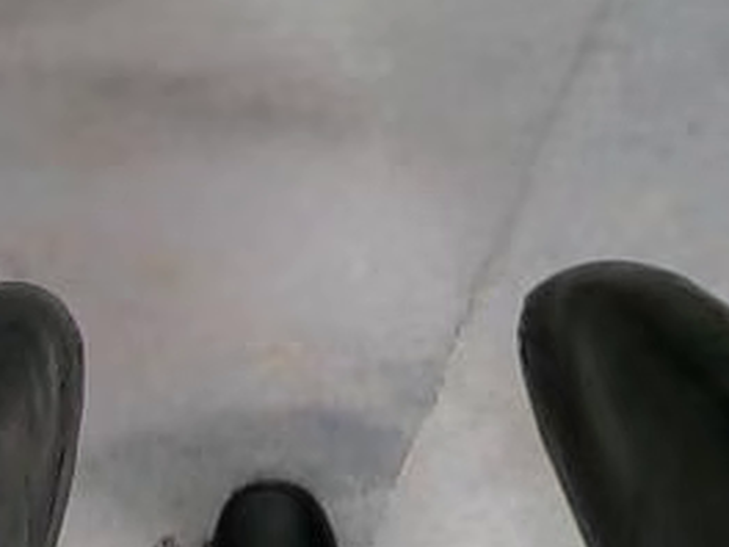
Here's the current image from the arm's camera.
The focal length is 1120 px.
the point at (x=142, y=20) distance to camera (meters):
0.641
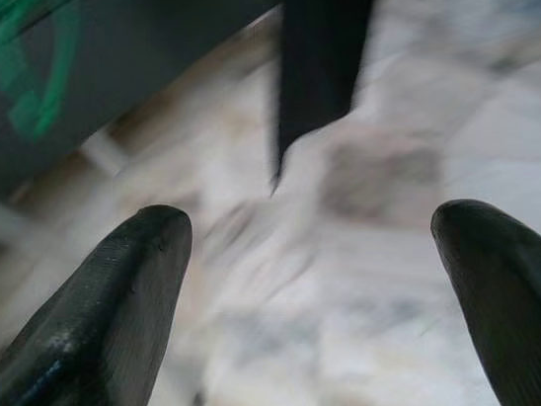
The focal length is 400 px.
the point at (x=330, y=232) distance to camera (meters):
0.962
